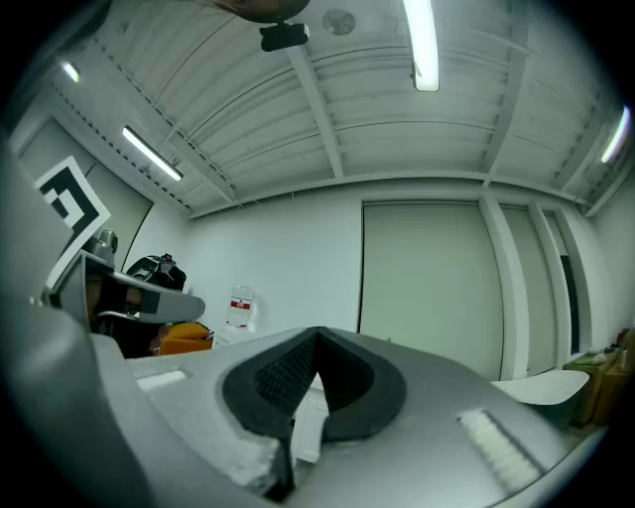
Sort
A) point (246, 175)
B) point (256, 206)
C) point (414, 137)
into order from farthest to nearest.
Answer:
point (256, 206) > point (246, 175) > point (414, 137)

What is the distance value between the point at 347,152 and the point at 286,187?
93.3 cm

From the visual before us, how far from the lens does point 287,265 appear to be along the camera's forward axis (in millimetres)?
1666

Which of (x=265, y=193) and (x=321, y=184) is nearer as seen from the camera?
(x=321, y=184)

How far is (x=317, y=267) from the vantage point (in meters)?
1.528

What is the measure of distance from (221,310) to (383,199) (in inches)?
99.79

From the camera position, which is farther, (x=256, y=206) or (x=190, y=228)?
(x=190, y=228)

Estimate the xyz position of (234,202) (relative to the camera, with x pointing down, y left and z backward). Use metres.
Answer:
(-0.913, 1.463, -2.428)

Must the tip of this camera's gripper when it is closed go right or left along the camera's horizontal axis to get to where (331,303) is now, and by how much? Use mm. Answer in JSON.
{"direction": "right", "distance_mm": 148}

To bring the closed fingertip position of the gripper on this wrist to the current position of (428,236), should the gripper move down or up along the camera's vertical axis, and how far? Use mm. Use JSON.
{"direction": "up", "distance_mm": 239}

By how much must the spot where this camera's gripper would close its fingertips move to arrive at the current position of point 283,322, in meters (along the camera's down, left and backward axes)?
(0.637, 0.322, -1.295)

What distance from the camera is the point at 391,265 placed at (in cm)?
142.6

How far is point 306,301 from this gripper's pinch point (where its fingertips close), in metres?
1.376

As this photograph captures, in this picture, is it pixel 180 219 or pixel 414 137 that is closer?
pixel 414 137

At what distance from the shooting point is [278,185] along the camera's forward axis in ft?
6.794

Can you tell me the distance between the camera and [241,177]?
6.857ft

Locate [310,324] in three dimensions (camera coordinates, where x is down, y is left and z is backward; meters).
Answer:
(0.657, 0.058, -1.308)

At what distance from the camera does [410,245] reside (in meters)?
1.441

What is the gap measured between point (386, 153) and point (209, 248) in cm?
310.6

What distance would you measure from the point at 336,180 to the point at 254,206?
1466mm

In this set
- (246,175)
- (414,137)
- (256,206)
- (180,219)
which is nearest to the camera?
(414,137)

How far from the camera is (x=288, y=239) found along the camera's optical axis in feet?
5.953

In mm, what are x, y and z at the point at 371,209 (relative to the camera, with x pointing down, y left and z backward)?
(-546, -687, -1767)

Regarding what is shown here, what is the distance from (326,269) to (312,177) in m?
1.255

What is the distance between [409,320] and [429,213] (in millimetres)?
1232

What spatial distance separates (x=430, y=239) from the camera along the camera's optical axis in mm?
1389

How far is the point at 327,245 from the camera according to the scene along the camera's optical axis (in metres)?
1.589
